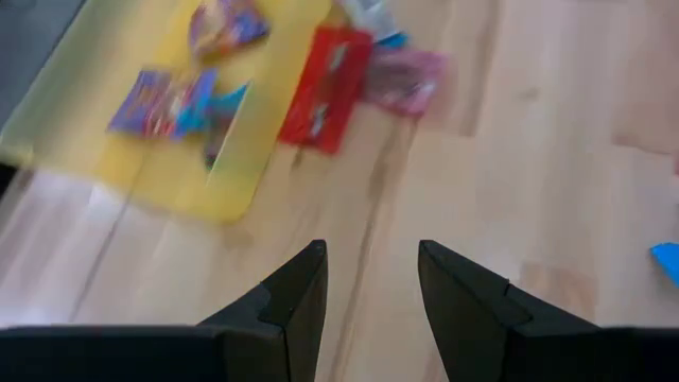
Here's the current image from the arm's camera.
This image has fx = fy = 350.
<question>What do the fingertips have to move, sideways, up/down and forward/back, to reach the purple packet seen at (229, 24)? Round it. Reply in plain English.</question>
<answer>Should be 12 centimetres to the left, 9 centimetres up and 25 centimetres forward.</answer>
<question>What's the straight-line gap from fingertip to the red foil packet seen at (331, 83)? Round it. Tell me briefly.</question>
<answer>Around 20 centimetres, I'd say.</answer>
